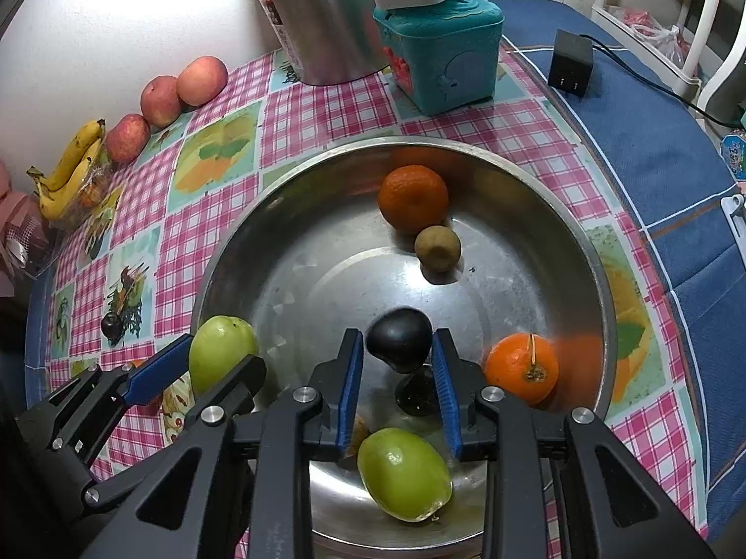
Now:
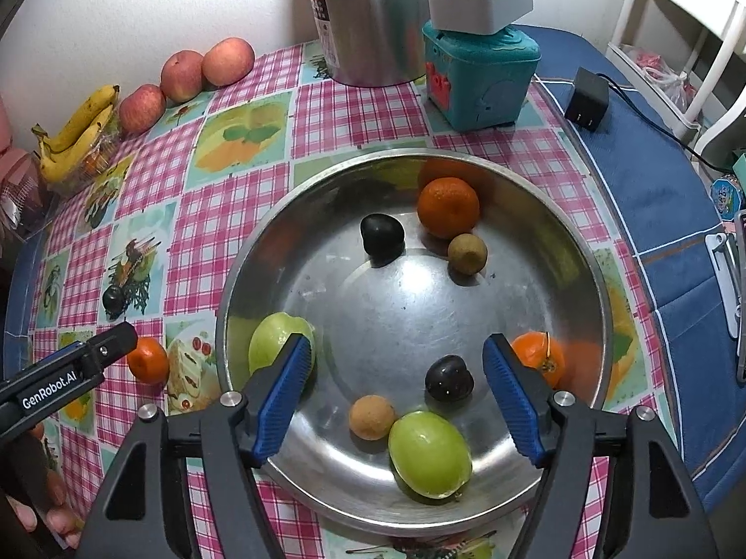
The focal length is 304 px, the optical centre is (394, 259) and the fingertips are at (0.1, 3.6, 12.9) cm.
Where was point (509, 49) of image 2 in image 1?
[462, 16]
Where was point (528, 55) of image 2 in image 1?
[487, 19]
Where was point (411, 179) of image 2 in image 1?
[376, 173]
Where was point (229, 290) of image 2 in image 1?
[198, 309]
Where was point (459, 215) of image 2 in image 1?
[421, 206]
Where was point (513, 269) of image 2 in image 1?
[495, 260]
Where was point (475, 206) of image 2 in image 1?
[442, 193]
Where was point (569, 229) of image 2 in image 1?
[554, 207]
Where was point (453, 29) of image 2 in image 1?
[398, 6]
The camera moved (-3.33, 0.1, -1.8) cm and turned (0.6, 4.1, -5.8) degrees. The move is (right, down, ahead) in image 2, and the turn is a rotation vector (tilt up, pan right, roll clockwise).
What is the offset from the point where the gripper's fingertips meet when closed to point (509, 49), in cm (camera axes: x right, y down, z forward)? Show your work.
In image 1: (462, 16)
Lens distortion: too large to triangulate
Depth ≈ 16.9 cm
Right of the camera ≈ 8.2 cm
Down from the camera ≈ -15.2 cm
From the fingertips = (right, down, depth) - fingertips = (8.2, -15.2, 16.9) - (0.1, 3.6, 12.9) = (8.1, -18.8, 4.0) cm
Between the fingers? no
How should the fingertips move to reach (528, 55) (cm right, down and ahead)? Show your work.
In image 1: (487, 19)
Lens distortion: too large to triangulate
Depth ≈ 17.3 cm
Right of the camera ≈ 10.0 cm
Down from the camera ≈ -15.3 cm
From the fingertips = (right, down, depth) - fingertips = (10.0, -15.3, 17.3) - (0.1, 3.6, 12.9) = (9.9, -18.9, 4.4) cm
Between the fingers? no
